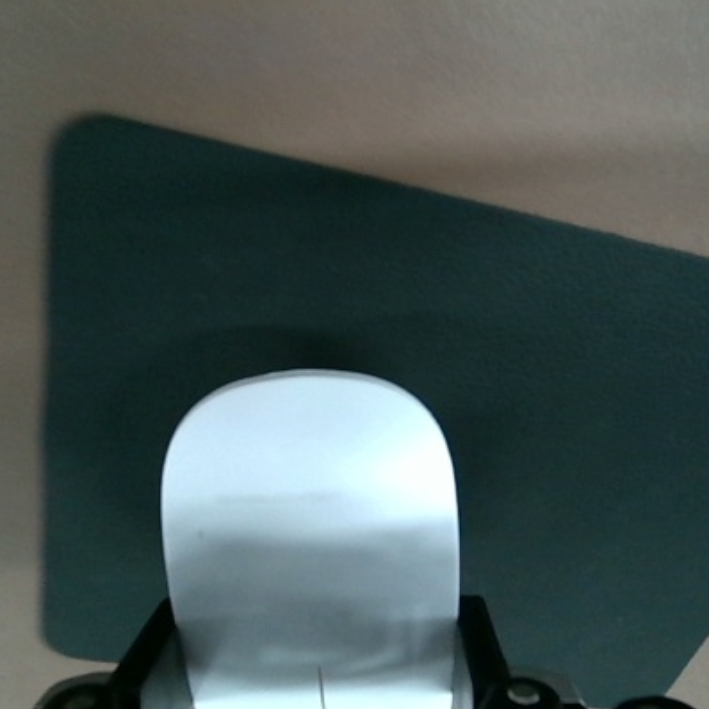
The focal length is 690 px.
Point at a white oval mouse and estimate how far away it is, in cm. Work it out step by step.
Pixel: (312, 556)
Opposite edges: (168, 575), (458, 564)
Span in the image = √((458 - 168)² + (575 - 564)²) = 290 px
Physical span ≈ 6.1 cm
Distance from the camera = focal length · physical span / span in the image = 690 · 6.1 / 290 = 14.5 cm
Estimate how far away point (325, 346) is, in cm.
16.6
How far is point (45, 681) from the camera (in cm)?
21.9
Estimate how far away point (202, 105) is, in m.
0.137
